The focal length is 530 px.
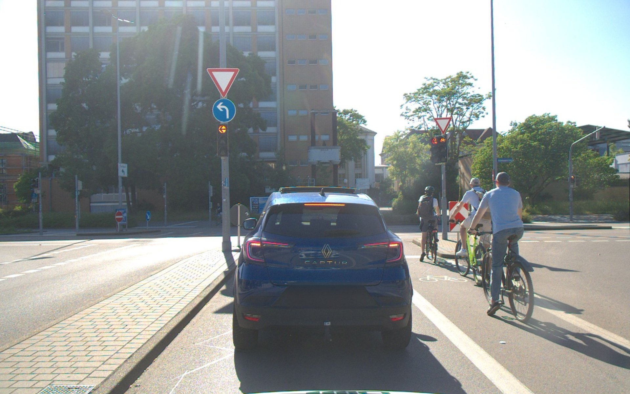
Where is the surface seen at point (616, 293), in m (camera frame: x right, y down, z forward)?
(4.78, 1.52, 8.55)

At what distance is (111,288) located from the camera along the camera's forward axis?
8900mm

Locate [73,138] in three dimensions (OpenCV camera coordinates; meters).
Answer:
(-23.26, -4.99, 49.97)

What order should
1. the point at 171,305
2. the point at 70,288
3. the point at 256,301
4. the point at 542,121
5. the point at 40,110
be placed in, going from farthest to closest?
the point at 40,110 > the point at 542,121 > the point at 70,288 > the point at 171,305 > the point at 256,301

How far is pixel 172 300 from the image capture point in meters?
7.10

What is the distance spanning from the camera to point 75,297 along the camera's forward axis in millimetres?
8177

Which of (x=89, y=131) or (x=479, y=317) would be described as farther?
(x=89, y=131)

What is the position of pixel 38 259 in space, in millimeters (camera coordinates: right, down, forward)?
(-7813, 1736, 14681)

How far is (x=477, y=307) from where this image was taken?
7420 mm

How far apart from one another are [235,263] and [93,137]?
140ft

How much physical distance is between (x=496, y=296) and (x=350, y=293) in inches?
112

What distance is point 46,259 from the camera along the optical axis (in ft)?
48.4

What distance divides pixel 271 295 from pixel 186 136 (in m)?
50.7

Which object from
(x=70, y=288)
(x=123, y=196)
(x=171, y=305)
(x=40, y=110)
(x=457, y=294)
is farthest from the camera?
(x=40, y=110)

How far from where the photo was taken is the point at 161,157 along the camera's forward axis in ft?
165

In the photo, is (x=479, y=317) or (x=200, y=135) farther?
(x=200, y=135)

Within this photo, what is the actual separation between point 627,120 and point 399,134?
3510cm

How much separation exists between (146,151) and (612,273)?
44128mm

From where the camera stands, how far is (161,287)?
8.18m

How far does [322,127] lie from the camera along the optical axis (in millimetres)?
79820

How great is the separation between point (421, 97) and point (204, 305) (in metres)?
65.0

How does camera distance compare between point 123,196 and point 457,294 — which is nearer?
point 457,294

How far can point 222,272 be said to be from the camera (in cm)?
983
